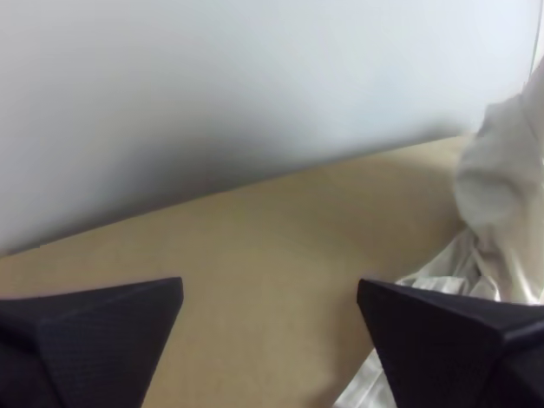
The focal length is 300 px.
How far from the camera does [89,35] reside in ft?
1.027

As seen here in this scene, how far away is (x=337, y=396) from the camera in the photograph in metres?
0.217

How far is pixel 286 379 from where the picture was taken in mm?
233

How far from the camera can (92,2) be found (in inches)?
11.18

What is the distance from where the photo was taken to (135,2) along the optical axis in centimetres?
31.1

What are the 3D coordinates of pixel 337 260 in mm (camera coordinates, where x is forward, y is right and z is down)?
(329, 74, 64)

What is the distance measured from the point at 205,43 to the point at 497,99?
0.837 meters

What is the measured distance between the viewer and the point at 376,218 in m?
0.374

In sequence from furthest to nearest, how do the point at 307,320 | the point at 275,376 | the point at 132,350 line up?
the point at 307,320, the point at 275,376, the point at 132,350

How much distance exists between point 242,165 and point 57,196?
0.353m

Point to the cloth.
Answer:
(516, 187)

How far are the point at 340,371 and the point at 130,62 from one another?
0.462 meters

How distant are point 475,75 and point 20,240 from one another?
1131 mm

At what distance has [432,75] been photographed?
0.558 metres

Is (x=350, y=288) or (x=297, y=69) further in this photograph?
(x=297, y=69)

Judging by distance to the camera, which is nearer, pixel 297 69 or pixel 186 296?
pixel 186 296

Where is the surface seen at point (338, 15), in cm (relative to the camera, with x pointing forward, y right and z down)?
(41.8, 11.1, -31.4)

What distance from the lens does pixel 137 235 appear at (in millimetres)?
376
